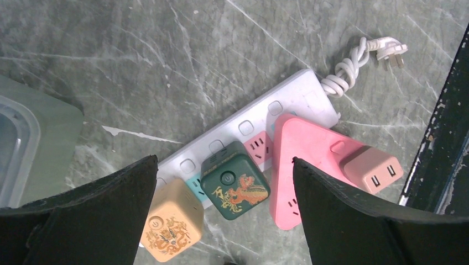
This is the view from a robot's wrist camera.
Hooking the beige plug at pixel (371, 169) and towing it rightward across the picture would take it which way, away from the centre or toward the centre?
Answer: away from the centre
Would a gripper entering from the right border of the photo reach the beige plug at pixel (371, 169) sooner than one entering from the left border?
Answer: yes
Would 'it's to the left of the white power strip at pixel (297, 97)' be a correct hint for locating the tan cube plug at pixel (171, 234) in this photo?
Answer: yes
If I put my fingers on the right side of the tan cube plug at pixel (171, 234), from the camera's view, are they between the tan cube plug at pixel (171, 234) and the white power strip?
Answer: yes
